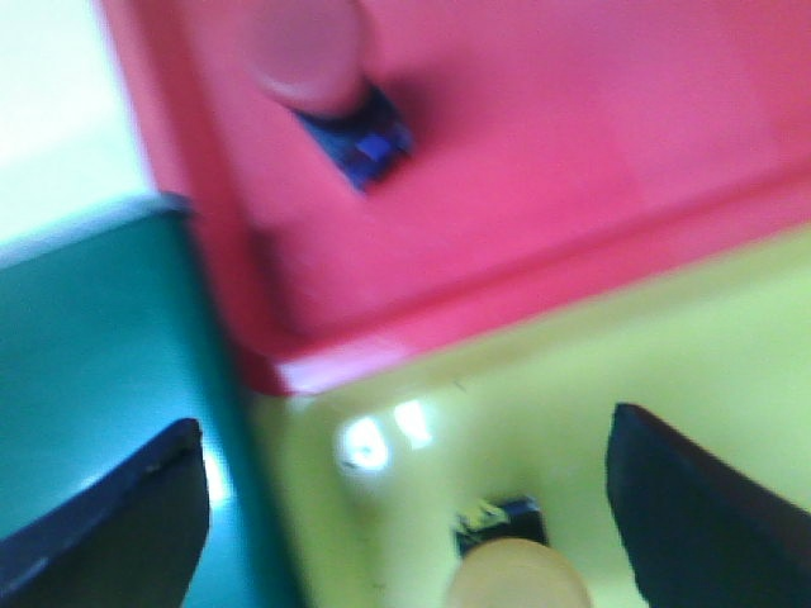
Operator: If the yellow cap located at (521, 575) is towed to the left on screen, is it being pulled toward the red-capped button located at (309, 57)?
Robot: yes
Operator: Which side edge of the image, right or left, would the red tray located at (570, 179) reach first if pushed sideways along the shortest route out?
Robot: right
Operator: Suppose the red-capped button located at (309, 57) and the yellow cap located at (521, 575) swapped spots. In the image, which side of the red-capped button located at (309, 57) would the yellow cap located at (521, 575) then be on: left or right?
Robot: left
